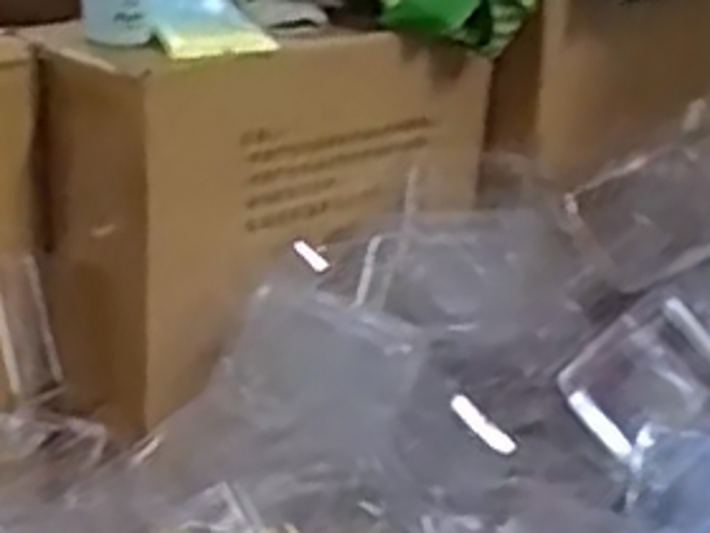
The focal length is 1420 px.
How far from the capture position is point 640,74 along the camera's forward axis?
879 mm

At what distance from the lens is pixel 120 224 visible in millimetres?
709

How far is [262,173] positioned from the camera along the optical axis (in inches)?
28.65

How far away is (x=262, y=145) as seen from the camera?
72.1cm

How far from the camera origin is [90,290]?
0.73m

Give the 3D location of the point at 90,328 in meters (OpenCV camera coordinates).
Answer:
(-0.140, 0.033, 0.743)

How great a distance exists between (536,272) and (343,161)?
12.2cm

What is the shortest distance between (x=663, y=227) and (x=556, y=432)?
0.14 metres

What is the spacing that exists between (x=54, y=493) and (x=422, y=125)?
302mm

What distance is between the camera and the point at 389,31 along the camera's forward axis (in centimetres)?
78.2

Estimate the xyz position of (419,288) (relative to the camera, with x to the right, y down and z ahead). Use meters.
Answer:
(0.034, 0.012, 0.750)

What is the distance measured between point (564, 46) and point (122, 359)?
0.33 m

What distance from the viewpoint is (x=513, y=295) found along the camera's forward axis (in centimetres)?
73.4

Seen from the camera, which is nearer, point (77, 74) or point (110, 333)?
point (77, 74)

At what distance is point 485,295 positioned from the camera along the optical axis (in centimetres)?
74.1

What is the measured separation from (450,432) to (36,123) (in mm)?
253

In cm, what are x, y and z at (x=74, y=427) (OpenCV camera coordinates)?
(-13.5, 7.8, 67.5)

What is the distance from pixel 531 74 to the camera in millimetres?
856

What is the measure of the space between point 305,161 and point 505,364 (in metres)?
0.15
